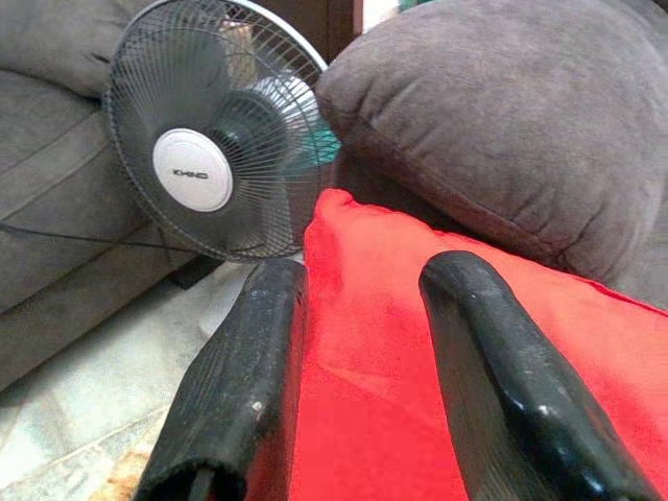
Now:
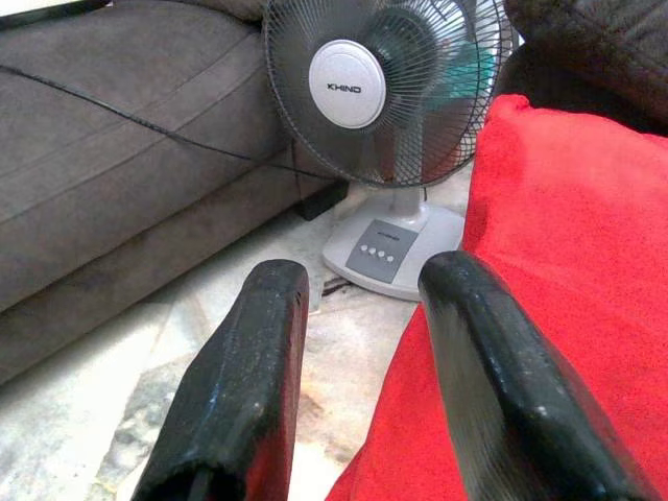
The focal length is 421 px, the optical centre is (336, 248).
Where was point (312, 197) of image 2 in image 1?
[186, 266]
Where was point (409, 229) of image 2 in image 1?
hidden
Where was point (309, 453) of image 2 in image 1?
out of view
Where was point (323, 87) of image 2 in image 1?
[168, 173]
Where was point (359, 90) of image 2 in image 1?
[206, 176]
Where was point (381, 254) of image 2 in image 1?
hidden
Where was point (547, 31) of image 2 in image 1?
[354, 141]
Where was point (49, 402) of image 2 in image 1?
out of view
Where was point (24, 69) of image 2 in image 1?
out of view
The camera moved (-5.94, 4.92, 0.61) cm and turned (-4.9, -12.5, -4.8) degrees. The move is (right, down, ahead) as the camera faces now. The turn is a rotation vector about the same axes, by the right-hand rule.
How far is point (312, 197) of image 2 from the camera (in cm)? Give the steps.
Same point in image 1: (186, 266)
Lens distortion: small
With the camera's turn undone = (186, 266) rotated by (4.9, 12.5, 4.8) degrees = (284, 222)
Shift in x = 284 - 312 = -28 px
Pixels from centre = 284 - 336 = -52 px
Depth = (focal length * move right - pixels from centre * move ahead) / shift = (421 * (-5.94) - (-52) * 0.61) / (-28) = (-2500.74 - (-31.72)) / (-28) = -2469.02 / (-28) = 88.2 cm
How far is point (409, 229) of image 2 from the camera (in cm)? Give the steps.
Same point in image 1: hidden, so can't triangulate
Estimated depth: about 78.4 cm
